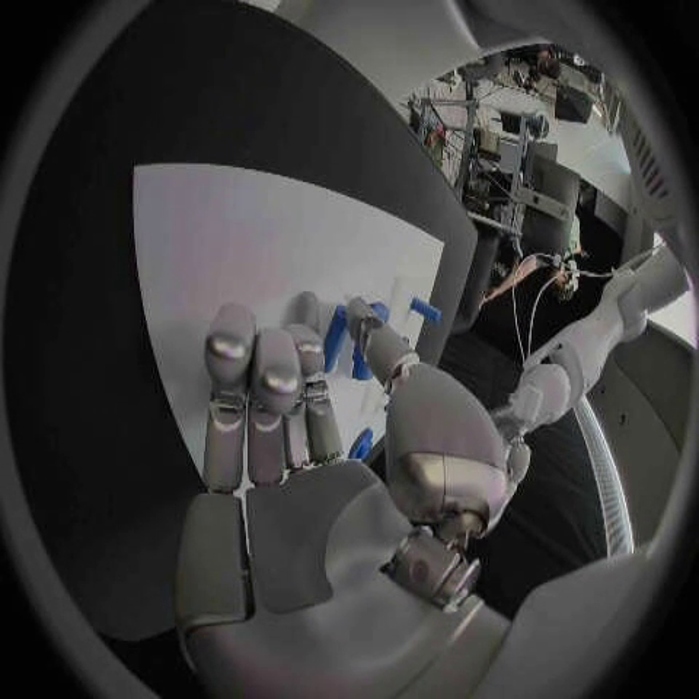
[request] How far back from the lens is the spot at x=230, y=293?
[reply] approximately 92 millimetres
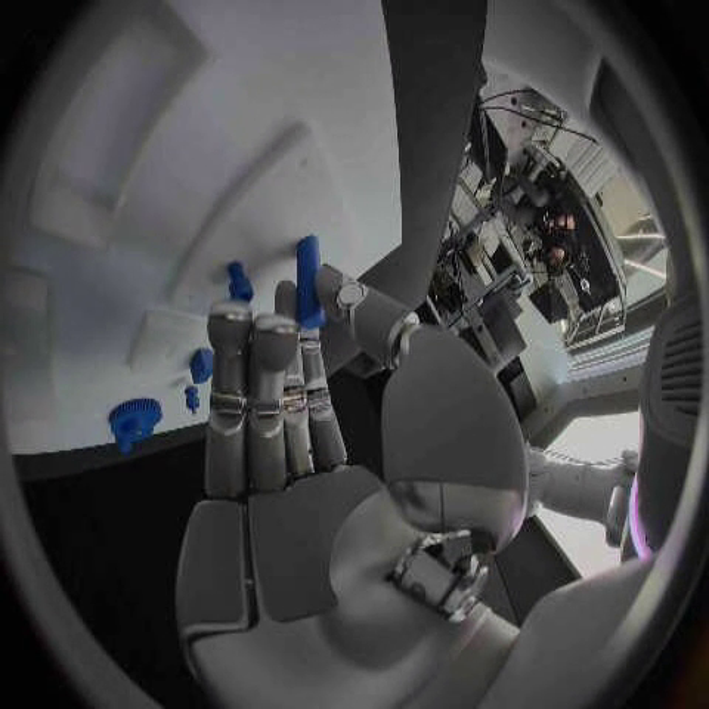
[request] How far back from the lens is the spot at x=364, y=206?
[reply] approximately 129 millimetres
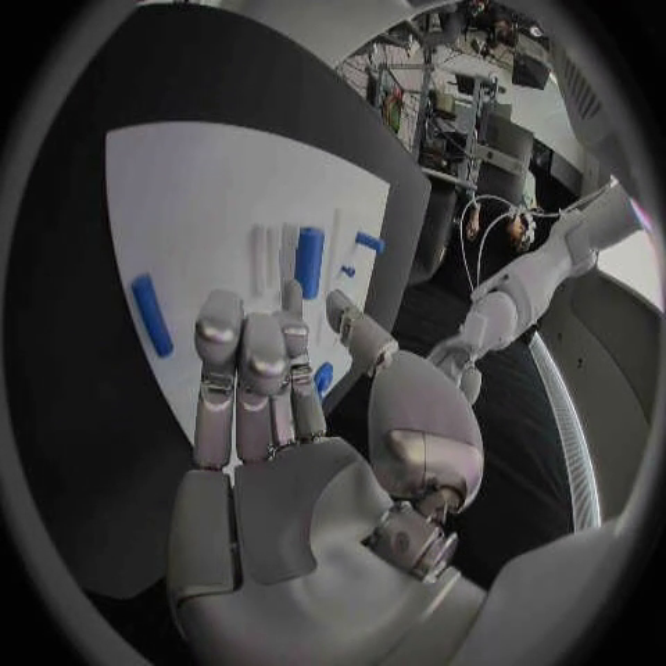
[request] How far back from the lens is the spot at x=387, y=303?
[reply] approximately 593 millimetres
